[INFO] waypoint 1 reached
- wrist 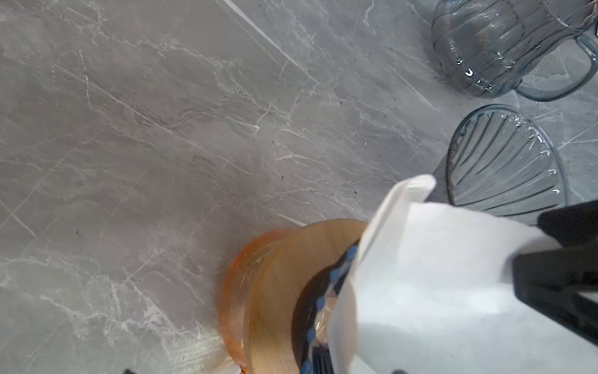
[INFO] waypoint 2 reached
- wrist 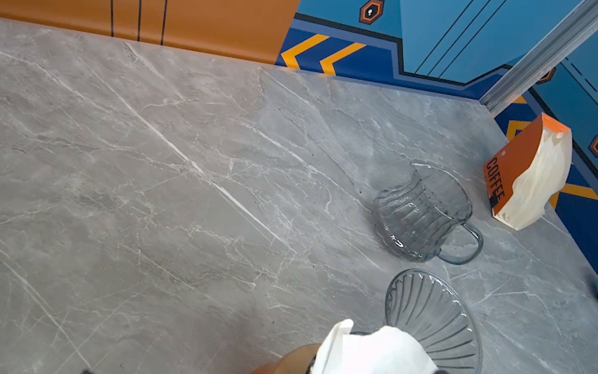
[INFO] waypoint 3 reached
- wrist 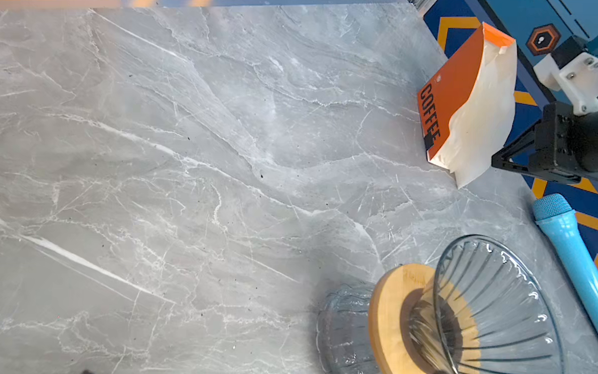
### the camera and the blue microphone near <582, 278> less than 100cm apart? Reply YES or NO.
YES

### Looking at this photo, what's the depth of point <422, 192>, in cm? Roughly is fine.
about 49cm

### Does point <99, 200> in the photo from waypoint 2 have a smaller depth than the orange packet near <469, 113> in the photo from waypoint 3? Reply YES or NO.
YES

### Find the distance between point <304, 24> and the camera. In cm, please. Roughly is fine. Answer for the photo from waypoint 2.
about 59cm

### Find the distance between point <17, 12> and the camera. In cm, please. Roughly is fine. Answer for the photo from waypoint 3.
about 33cm

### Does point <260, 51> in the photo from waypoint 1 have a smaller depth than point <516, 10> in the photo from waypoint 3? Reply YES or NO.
YES

